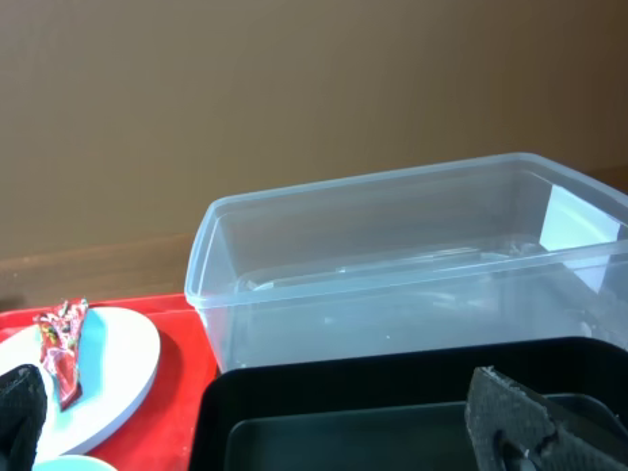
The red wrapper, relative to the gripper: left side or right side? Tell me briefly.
It's left for the red wrapper.

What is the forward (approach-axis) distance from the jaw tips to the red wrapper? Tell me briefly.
Approximately 10.9 inches.

